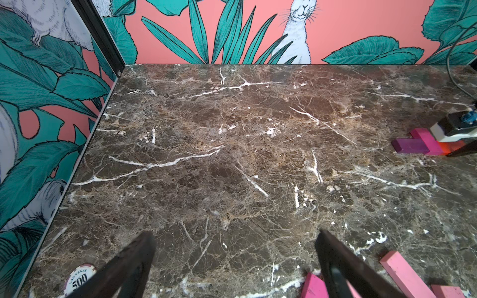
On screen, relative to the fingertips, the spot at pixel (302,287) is lower.
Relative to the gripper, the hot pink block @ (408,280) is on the right.
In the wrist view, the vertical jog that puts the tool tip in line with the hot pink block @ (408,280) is 187 millimeters down.
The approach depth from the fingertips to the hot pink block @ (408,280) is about 70 millimeters.
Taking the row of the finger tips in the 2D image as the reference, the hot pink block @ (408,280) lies below it.
